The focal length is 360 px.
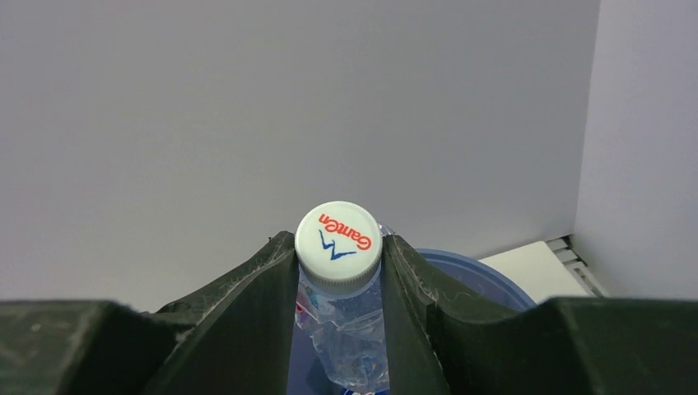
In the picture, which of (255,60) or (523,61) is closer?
(255,60)

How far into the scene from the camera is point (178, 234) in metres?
0.561

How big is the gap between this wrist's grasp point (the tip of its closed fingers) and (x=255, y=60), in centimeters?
35.0

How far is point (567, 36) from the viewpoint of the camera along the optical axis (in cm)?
45.4

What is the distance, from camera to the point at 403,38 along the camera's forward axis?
0.433 m

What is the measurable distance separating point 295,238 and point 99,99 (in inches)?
16.94

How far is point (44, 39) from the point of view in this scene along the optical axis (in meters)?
0.387

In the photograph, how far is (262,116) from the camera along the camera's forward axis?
468 millimetres

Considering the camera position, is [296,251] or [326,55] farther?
[326,55]

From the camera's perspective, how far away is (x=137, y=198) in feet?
1.691

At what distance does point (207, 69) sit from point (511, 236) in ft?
1.865

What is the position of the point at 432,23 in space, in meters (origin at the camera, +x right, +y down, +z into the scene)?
(0.103, -0.208, 0.427)

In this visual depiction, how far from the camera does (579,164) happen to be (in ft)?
1.881

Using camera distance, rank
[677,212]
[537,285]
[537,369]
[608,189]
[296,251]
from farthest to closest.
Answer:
1. [537,285]
2. [608,189]
3. [677,212]
4. [296,251]
5. [537,369]

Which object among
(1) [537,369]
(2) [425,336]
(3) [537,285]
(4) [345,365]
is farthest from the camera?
(3) [537,285]

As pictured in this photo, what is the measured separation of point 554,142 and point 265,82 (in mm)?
436

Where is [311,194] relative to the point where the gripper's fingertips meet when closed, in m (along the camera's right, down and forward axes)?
(-0.050, -0.022, 0.399)

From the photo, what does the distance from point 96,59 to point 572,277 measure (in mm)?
744

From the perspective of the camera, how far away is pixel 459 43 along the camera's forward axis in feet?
1.454

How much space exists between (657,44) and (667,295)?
0.319 meters

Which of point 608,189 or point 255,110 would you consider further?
point 608,189

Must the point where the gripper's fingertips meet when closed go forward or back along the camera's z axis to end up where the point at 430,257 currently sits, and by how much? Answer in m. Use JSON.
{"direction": "forward", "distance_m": 0.214}

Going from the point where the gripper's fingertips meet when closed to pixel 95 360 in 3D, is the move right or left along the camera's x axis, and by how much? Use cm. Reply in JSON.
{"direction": "left", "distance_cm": 2.0}

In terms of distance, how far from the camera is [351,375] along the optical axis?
0.570 feet

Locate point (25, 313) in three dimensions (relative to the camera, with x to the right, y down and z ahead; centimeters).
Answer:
(-3.0, 1.1, 3.3)

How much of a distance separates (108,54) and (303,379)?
1.358 feet

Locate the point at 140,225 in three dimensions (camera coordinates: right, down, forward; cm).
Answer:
(-31.5, 4.4, 54.3)
